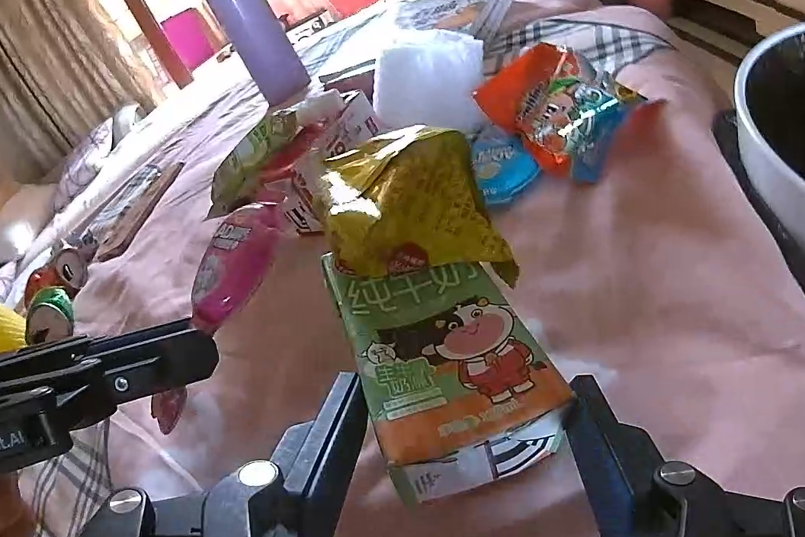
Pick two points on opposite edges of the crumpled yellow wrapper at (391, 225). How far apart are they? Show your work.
Physical size ~ 4.6 cm
Endpoints: (330, 248), (481, 194)
Size in the image = sqrt((481 - 330)**2 + (248 - 194)**2) = 160 px
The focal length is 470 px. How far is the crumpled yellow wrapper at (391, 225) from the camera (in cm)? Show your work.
Depth = focal length * physical size / size in the image = 470 * 4.6 / 160 = 13.5 cm
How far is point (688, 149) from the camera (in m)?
0.17
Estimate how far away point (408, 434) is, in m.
0.10
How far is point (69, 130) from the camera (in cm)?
167.3
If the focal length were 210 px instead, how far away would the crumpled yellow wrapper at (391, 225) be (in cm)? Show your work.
Depth = focal length * physical size / size in the image = 210 * 4.6 / 160 = 6.0 cm
